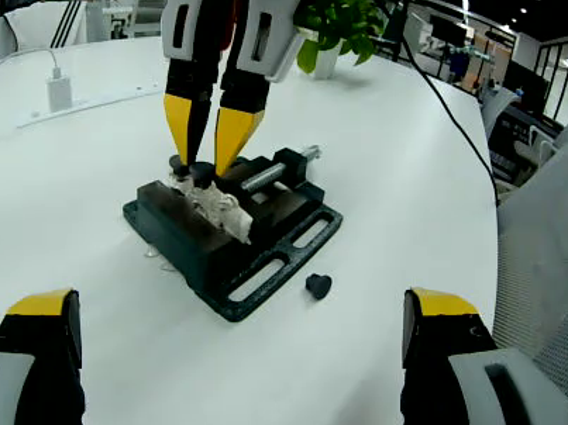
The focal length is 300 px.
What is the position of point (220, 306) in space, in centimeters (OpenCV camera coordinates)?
(-3.8, 6.1, 18.2)

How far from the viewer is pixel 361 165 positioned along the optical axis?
39.6 centimetres

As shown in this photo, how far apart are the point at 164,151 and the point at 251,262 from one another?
18.8 centimetres

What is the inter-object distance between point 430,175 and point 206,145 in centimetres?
33.5

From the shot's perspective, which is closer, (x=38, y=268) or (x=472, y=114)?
(x=38, y=268)

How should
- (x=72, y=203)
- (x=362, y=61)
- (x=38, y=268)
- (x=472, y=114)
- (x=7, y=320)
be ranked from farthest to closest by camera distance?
(x=472, y=114) > (x=362, y=61) > (x=72, y=203) > (x=38, y=268) > (x=7, y=320)

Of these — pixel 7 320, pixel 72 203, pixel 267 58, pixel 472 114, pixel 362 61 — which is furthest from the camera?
pixel 472 114

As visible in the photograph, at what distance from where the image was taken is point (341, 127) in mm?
494

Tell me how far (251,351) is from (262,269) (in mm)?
68

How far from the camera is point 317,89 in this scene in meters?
0.673

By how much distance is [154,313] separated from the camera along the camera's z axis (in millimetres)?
169

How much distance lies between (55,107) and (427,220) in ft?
1.739

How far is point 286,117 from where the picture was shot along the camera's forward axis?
47.6 centimetres

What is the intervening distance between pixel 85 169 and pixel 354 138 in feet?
1.280

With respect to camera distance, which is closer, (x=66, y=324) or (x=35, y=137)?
(x=66, y=324)

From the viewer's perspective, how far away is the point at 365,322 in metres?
0.201

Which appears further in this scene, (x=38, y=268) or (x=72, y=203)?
(x=72, y=203)

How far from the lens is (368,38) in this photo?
67.2cm

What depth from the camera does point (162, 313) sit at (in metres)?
0.171

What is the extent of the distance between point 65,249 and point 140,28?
317.0cm

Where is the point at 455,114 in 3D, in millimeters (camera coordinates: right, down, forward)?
(572, -287, 819)

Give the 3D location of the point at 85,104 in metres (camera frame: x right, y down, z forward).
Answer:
(-0.306, -0.161, 0.366)

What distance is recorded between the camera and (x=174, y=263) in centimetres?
19.4
